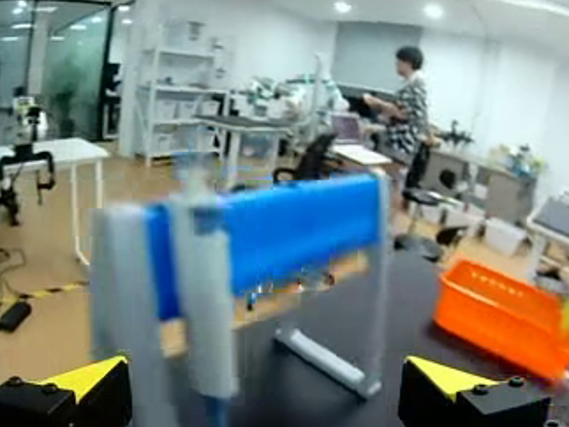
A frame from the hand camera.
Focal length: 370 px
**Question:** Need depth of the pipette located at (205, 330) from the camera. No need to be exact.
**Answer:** approximately 0.20 metres

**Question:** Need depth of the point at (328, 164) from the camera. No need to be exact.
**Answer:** approximately 2.08 metres

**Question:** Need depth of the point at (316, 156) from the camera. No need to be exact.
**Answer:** approximately 1.75 metres

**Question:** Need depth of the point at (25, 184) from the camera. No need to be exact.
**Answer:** approximately 3.14 metres

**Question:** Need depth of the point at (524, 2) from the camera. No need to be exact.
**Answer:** approximately 2.71 metres

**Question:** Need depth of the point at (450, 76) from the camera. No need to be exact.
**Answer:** approximately 4.89 metres

